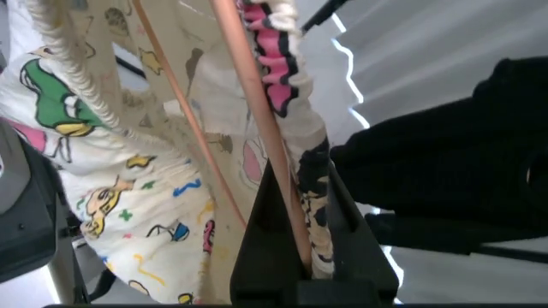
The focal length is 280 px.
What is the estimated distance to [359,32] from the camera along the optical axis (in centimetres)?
143.1

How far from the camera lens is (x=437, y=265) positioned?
50.27 inches

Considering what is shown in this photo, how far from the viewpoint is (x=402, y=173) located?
0.636m

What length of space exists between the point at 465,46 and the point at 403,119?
0.520 m

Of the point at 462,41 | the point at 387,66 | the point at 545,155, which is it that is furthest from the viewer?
the point at 387,66

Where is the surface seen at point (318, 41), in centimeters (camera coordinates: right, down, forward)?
(25.2, -61.2, 149.3)

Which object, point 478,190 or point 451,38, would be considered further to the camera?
point 451,38

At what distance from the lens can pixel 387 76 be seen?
52.86 inches

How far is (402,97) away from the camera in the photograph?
50.84 inches

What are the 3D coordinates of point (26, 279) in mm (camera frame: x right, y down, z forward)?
(-225, 114, 253)

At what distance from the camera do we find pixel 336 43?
1537 mm

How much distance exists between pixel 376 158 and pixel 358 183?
8.4 centimetres

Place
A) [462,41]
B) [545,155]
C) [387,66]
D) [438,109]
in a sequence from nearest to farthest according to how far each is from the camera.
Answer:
[545,155], [438,109], [462,41], [387,66]

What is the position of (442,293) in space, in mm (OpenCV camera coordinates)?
(797, 644, 1281)

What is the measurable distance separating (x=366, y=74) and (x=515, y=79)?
0.880m

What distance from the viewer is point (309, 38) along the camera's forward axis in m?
1.474

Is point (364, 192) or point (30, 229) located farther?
point (364, 192)

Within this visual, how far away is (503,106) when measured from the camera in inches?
21.98

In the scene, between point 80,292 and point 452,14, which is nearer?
point 80,292

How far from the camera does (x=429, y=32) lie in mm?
1133

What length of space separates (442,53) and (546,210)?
0.897m

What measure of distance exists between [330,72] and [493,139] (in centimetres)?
106.6

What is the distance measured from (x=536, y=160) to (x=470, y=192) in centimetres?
10.5
